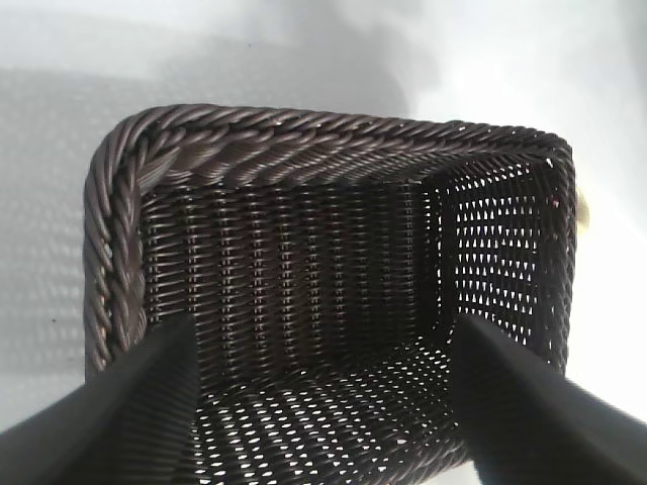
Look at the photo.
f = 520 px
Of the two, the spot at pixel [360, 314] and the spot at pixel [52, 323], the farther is the spot at pixel [360, 314].
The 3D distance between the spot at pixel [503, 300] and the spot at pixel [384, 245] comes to 0.085 m.
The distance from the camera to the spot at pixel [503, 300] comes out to 0.338 m.
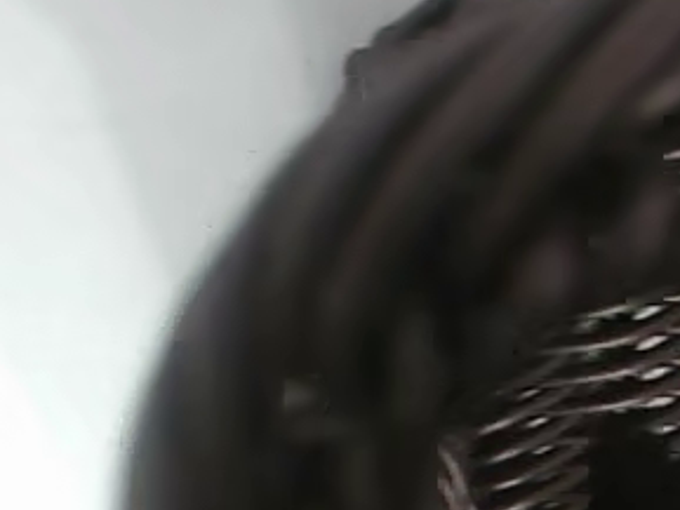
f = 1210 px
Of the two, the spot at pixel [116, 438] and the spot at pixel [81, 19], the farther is the spot at pixel [116, 438].
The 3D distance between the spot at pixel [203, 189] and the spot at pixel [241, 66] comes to 0.018 m.
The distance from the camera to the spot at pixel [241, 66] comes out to 0.163 m.
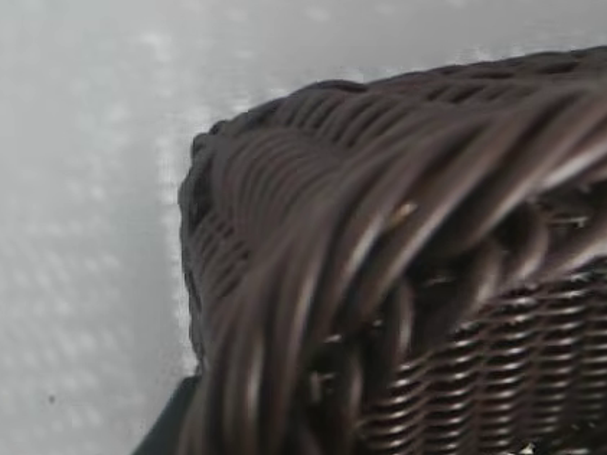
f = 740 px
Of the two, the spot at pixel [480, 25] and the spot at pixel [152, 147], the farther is the spot at pixel [480, 25].
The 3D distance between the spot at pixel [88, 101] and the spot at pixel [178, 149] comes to 0.024 m.
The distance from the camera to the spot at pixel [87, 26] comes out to 0.159 m.
